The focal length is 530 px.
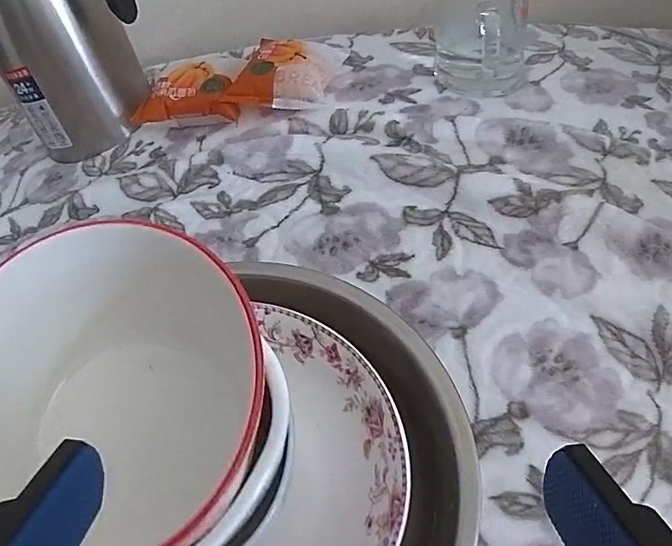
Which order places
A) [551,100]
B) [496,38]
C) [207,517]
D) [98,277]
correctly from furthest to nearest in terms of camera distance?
[551,100] > [496,38] > [98,277] > [207,517]

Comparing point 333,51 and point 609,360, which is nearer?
point 609,360

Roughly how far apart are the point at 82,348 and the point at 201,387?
5.1cm

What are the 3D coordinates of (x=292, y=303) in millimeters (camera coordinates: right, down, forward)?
(-21, 15, 255)

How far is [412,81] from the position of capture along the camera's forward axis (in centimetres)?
44.6

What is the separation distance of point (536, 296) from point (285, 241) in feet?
0.544

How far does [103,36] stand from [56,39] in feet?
0.152

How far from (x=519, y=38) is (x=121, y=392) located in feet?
1.262

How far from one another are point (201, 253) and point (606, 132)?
1.159 feet

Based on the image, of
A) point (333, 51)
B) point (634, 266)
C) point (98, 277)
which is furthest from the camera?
point (333, 51)

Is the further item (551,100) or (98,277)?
(551,100)

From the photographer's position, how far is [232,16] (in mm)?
533

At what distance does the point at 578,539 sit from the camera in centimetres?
8.6

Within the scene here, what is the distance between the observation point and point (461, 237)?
1.092ft

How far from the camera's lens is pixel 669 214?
1.034ft

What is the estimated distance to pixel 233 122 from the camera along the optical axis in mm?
443

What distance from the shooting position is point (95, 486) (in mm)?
96

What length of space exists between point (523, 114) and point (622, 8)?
265 mm

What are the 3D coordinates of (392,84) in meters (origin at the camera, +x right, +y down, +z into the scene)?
(0.050, -0.166, 0.446)

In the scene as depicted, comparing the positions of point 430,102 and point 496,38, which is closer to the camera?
point 496,38

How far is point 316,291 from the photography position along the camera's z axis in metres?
0.254

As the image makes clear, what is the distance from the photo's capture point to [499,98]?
41.4 centimetres

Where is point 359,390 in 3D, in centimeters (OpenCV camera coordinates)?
(1.0, 5.2, 23.1)
